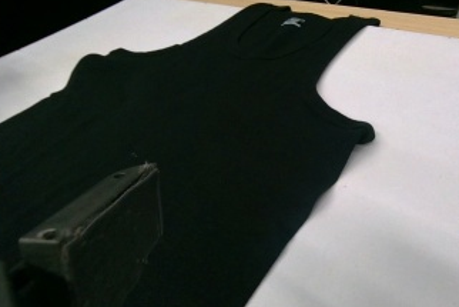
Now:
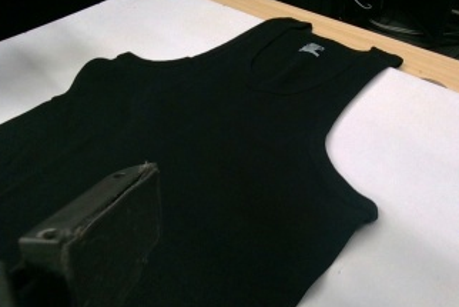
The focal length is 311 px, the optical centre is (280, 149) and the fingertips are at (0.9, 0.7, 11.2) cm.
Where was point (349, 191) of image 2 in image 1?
[344, 120]
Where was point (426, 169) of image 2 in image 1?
[416, 95]
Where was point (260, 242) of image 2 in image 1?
[264, 172]
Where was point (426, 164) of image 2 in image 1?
[415, 92]
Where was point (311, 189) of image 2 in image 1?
[307, 123]
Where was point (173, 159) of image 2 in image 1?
[172, 122]
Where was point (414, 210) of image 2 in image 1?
[408, 127]
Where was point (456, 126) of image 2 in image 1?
[438, 59]
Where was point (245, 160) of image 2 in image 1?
[242, 112]
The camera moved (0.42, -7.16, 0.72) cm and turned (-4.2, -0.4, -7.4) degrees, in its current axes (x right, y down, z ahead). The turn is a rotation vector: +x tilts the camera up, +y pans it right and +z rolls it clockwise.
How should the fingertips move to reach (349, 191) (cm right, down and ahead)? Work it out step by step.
In image 1: (344, 120)
Lens distortion: small
Without the rotation = (344, 120) rotated by (4.2, 0.4, 7.4) degrees = (352, 106)
Parallax in y = 106 − 191 = -85 px
Pixels from centre = 106 − 149 = -43 px
Depth = (focal length × move down − pixels from centre × move ahead) ÷ parallax = (311 × (-7.16) − (-43) × 0.72) ÷ (-85) = (-2226.76 − (-30.96)) ÷ (-85) = -2195.8 ÷ (-85) = 25.8 cm
Right of the camera = (x − centre x) × depth ÷ focal length = (349 − 280) × 25.8 ÷ 311 = 5.7 cm
Down from the camera = (y − centre y) × depth ÷ focal length = (191 − 149) × 25.8 ÷ 311 = 3.5 cm
Offset = (right, down, depth) − fingertips = (5.7, 3.5, 25.8) − (0.9, 0.7, 11.2) = (4.8, 2.8, 14.6) cm
Between the fingers? no
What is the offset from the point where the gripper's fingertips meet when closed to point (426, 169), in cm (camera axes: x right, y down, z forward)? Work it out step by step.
In image 1: (416, 95)
Lens distortion: small
Without the rotation = (416, 95) rotated by (4.2, 0.4, 7.4) degrees = (428, 90)
Parallax in y = 90 − 169 = -79 px
Pixels from centre = 90 − 149 = -59 px
Depth = (focal length × move down − pixels from centre × move ahead) ÷ parallax = (311 × (-7.16) − (-59) × 0.72) ÷ (-79) = (-2226.76 − (-42.48)) ÷ (-79) = -2184.28 ÷ (-79) = 27.6 cm
Right of the camera = (x − centre x) × depth ÷ focal length = (426 − 280) × 27.6 ÷ 311 = 13.0 cm
Down from the camera = (y − centre y) × depth ÷ focal length = (169 − 149) × 27.6 ÷ 311 = 1.8 cm
Offset = (right, down, depth) − fingertips = (13.0, 1.8, 27.6) − (0.9, 0.7, 11.2) = (12.1, 1.1, 16.4) cm
Between the fingers? no
